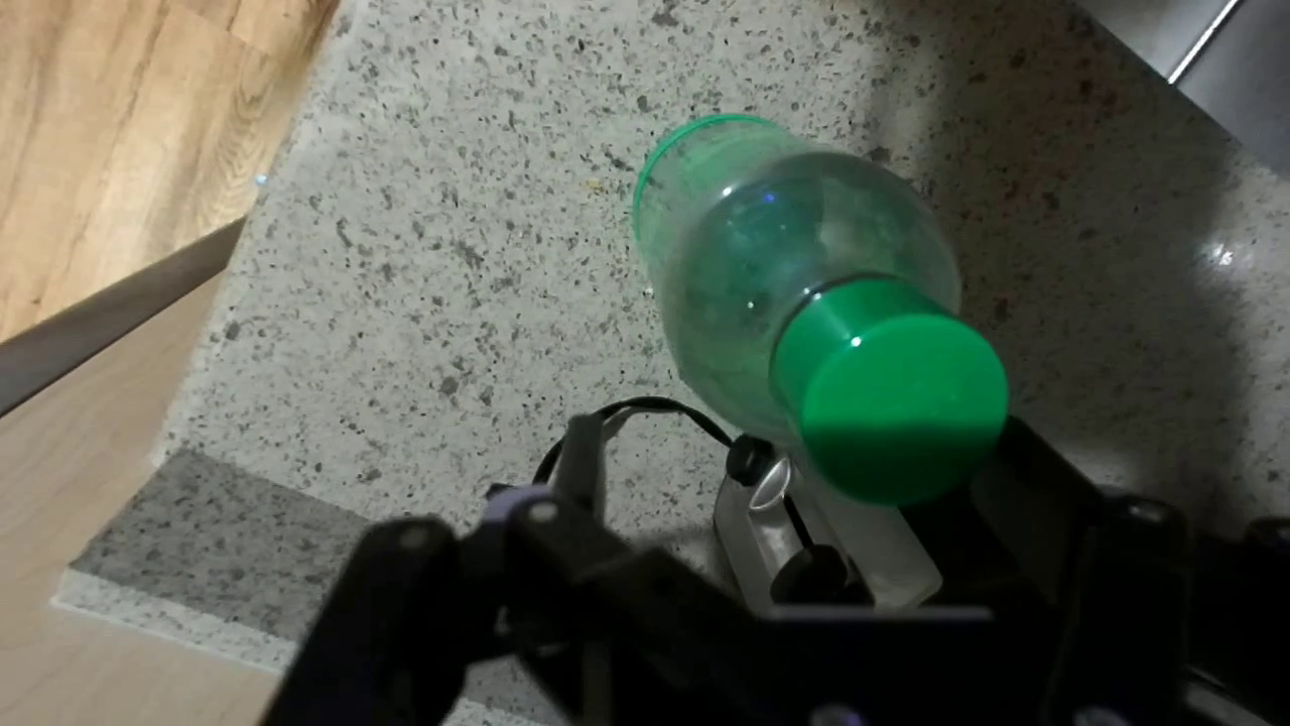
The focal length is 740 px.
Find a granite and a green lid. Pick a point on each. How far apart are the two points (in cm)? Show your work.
Granite: at (431, 321), depth ≈ 38.9 cm
Green lid: at (889, 379), depth ≈ 14.0 cm
Difference in the image plane ≈ 16.2 cm
Depth difference = 38.9 - 14.0 = 24.9 cm
Total distance = √(difference in the image plane² + depth difference²) = √(16.2² + 24.9²) = 29.7 cm
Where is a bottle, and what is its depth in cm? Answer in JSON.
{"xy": [803, 270], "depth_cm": 16.5}
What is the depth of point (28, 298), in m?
1.229
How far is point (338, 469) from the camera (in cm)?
41.8
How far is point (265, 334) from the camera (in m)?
0.382
